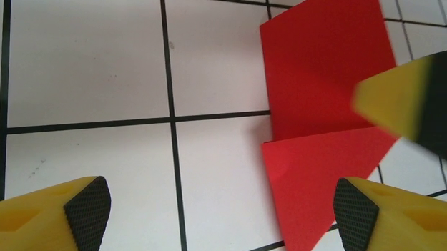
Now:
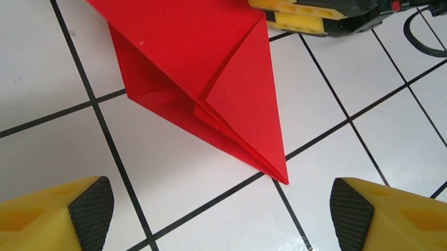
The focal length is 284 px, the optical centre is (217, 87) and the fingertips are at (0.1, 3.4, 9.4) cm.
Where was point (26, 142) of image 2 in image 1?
[105, 140]
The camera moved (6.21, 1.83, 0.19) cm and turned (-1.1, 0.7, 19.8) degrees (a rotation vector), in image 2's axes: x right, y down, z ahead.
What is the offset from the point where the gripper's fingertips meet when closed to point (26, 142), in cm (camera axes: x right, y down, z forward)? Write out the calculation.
In image 1: (105, 140)
Lens distortion: small
With the camera's turn undone = (105, 140) rotated by (1.1, -0.7, -19.8) degrees = (125, 170)
Shift in x = 125 - 26 = 99 px
Pixels from centre = 125 - 217 = -92 px
Depth = (focal length * move right - pixels from centre * move ahead) / shift = (284 * 6.21 - (-92) * 0.19) / 99 = (1763.64 - (-17.48)) / 99 = 1781.12 / 99 = 18.0 cm
Right of the camera ≈ -12.3 cm
Down from the camera ≈ 3.5 cm
Offset = (right, down, depth) - fingertips = (-12.3, 3.5, 18.0) - (0.1, 3.4, 9.4) = (-12.4, 0.1, 8.6) cm
Between the fingers? no
